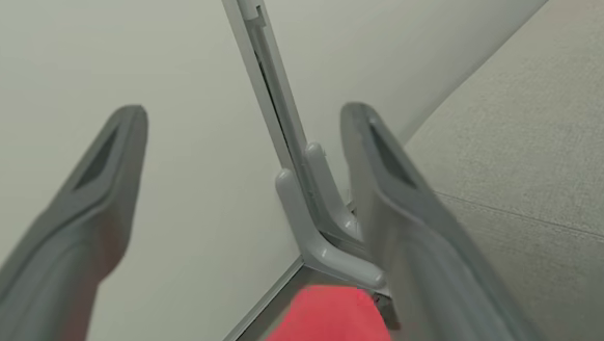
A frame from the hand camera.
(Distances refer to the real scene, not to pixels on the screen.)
Prompt: what is distance between the point at (x=203, y=55) and the point at (x=297, y=156)
Reply in plain English.
Response: In the real scene, the point at (x=203, y=55) and the point at (x=297, y=156) are separated by 0.257 m, point to point.

Prompt: Depth of the point at (x=297, y=156) from the viewer? Reply in plain English.
Response: By my estimate, the point at (x=297, y=156) is 0.864 m from the camera.

Prompt: How far is it from the point at (x=400, y=50) over to the point at (x=514, y=72)? Reply in plain English.
Response: In the real scene, the point at (x=400, y=50) and the point at (x=514, y=72) are separated by 0.336 m, point to point.

Prompt: I'd like the distance from the camera to the point at (x=400, y=50). Reply in plain English.
Response: The point at (x=400, y=50) has a depth from the camera of 1.002 m.

Prompt: What's the range from the camera to the point at (x=203, y=55)? Reply in plain English.
Response: The z-distance from the camera to the point at (x=203, y=55) is 0.683 m.

Prompt: depth of the point at (x=597, y=71)
Reply in plain English.
Response: Along the camera's viewing axis, the point at (x=597, y=71) is 0.618 m out.

Prompt: If you measured straight from the point at (x=587, y=95) to the point at (x=597, y=71) with a ruler, what would you get? Reply in plain English.
Response: Measured point to point, the point at (x=587, y=95) and the point at (x=597, y=71) are 0.055 m apart.

